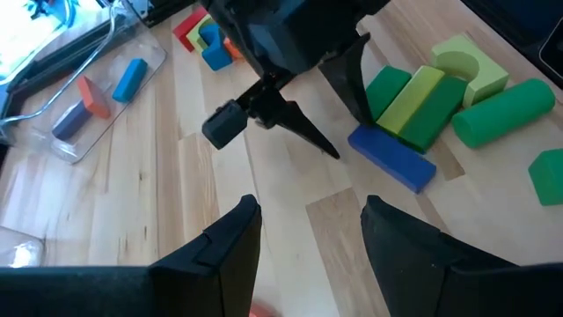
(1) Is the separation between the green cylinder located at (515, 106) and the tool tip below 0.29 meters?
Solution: Yes.
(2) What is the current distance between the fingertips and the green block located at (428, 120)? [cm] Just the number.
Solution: 18
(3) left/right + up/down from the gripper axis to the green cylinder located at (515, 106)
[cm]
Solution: right by 16, then up by 2
